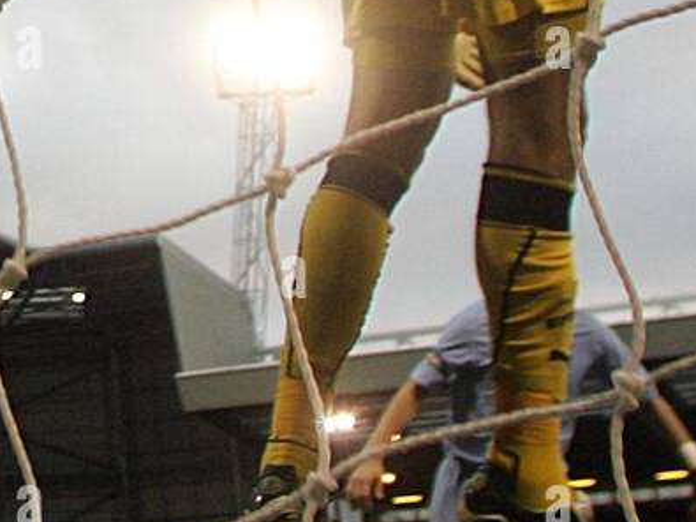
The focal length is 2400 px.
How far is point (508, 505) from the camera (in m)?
2.619
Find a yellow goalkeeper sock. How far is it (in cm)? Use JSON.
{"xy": [527, 318], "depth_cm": 271.5}
